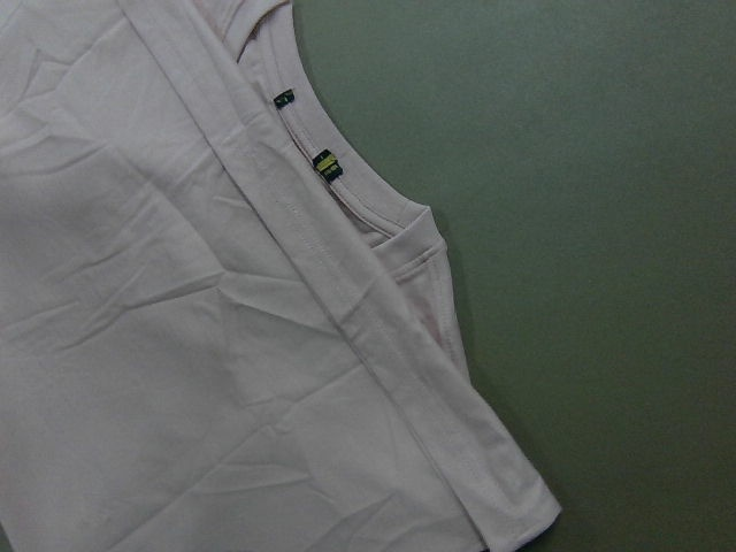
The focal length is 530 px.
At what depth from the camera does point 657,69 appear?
0.26 metres

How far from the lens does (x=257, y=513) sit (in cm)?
30.6

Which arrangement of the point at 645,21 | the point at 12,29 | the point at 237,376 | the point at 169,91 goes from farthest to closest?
the point at 12,29, the point at 169,91, the point at 237,376, the point at 645,21

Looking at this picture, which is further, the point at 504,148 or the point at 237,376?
the point at 237,376

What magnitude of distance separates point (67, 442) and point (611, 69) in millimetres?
389

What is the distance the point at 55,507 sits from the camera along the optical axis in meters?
0.34

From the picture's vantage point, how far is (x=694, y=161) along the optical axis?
25.5cm

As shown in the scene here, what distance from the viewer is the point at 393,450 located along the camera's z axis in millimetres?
287

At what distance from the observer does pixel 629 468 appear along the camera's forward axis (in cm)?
25.6

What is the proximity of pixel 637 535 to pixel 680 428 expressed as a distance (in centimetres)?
5.5

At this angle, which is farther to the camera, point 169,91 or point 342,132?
point 169,91

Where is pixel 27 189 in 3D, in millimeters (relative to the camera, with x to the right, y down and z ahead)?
(-233, -58, 360)

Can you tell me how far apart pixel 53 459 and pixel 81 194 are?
0.17 meters

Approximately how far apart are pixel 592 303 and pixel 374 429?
5.19 inches

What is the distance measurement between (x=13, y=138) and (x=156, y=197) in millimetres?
126

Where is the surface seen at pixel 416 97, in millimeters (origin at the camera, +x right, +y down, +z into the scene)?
(26, -98, 294)

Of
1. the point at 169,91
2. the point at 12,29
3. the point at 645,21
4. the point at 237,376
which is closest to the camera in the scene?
the point at 645,21

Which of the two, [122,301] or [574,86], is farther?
[122,301]

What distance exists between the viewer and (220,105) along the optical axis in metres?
0.32

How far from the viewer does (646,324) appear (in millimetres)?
257

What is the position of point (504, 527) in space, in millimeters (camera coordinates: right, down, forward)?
(68, 128, 270)

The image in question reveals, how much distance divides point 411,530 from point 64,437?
0.754 ft

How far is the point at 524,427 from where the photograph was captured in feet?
0.88
